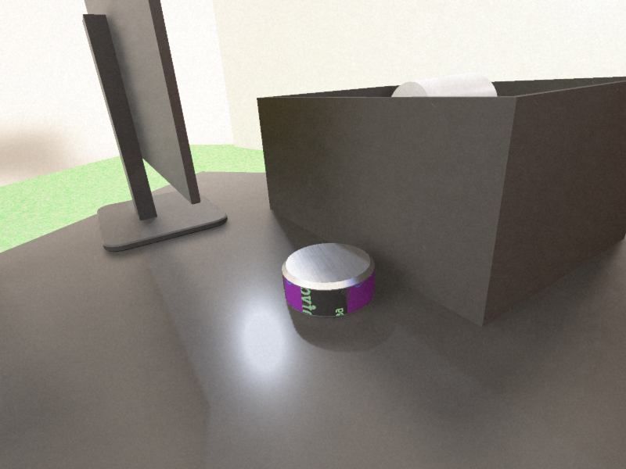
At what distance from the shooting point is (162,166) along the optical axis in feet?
1.265

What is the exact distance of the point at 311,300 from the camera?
29.6 centimetres

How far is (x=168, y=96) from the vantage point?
268mm

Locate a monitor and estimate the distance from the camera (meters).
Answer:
(145,126), 0.416 meters

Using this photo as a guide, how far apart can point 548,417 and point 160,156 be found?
1.283 ft

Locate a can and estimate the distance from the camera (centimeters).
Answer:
[329,280], 29.4 centimeters

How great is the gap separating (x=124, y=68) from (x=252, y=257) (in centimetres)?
28.0

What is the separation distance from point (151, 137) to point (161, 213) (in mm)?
195

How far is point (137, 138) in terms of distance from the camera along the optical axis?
50.3cm

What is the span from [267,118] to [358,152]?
20.4cm

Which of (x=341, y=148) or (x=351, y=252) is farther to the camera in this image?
(x=341, y=148)

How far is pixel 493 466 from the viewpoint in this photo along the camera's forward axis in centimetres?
18.2

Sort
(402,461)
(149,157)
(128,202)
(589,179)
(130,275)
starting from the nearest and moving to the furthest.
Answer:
(402,461) → (589,179) → (130,275) → (149,157) → (128,202)

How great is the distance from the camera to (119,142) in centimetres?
49.3

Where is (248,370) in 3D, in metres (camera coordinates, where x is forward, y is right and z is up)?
(0.255, -0.046, -0.097)

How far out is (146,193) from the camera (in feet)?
1.745

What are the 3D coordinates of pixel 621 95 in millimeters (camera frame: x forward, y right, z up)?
(288, 250, 113)

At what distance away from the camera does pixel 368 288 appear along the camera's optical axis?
0.307 m

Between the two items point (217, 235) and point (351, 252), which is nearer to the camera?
point (351, 252)
